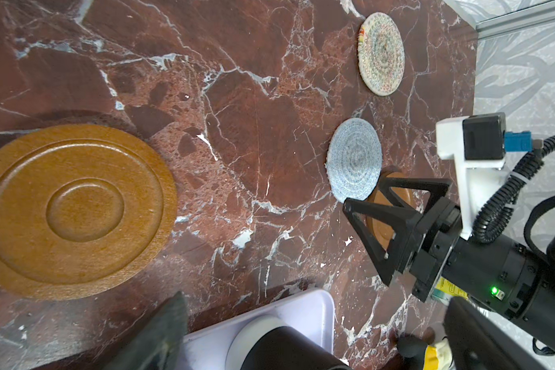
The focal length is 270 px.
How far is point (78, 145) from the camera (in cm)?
17.7
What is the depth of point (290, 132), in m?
0.296
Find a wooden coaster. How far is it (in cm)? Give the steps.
Position in the image: (69, 205)
Edge pixels: (56, 126), (78, 297)
Apparent size = sqrt((78 - 56)^2 + (297 - 126)^2) = 172 px
Real size: about 10.6 cm
Depth = focal length * real size / apparent size = 270 * 10.6 / 172 = 16.6 cm
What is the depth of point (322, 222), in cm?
33.4
